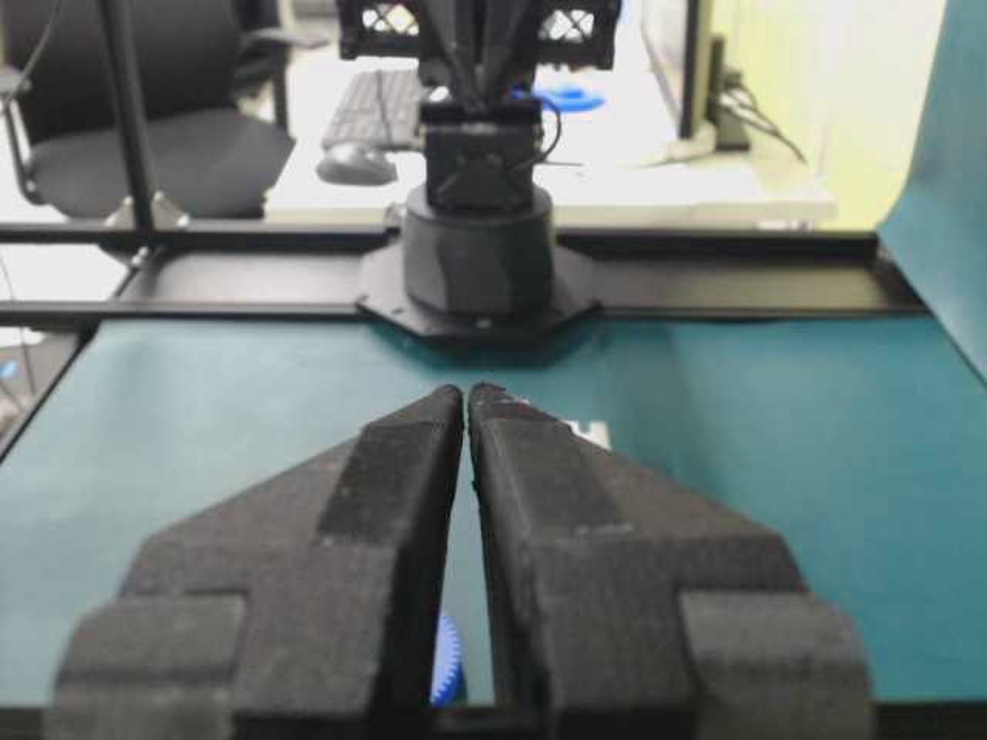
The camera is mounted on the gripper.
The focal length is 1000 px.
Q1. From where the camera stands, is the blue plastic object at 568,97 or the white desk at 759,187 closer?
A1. white desk

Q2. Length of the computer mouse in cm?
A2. 7.9

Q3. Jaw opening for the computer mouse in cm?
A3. 4.5

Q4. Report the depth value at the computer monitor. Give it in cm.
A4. 120.2

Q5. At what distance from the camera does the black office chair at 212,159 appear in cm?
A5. 188.8

